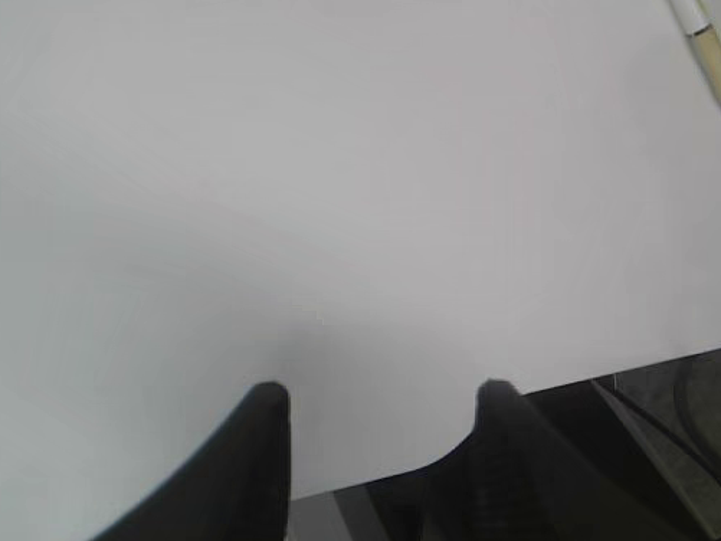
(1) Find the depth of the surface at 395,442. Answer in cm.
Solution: Roughly 33.0 centimetres.
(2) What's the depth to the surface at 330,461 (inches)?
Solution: It's roughly 12.8 inches from the lens.
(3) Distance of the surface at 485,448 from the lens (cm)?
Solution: About 11.0 centimetres.
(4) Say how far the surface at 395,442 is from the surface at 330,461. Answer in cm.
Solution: ~3.1 centimetres
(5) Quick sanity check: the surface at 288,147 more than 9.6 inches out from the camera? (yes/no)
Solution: Yes.
